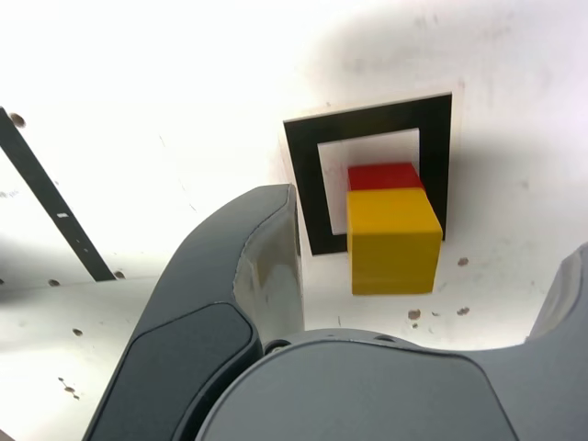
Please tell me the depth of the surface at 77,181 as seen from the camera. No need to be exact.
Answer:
249 mm
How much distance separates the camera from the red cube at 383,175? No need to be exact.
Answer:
217 mm
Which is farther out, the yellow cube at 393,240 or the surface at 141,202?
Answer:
The surface at 141,202
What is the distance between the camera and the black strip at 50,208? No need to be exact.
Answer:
264 mm
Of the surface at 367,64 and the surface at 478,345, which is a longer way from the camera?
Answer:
The surface at 478,345
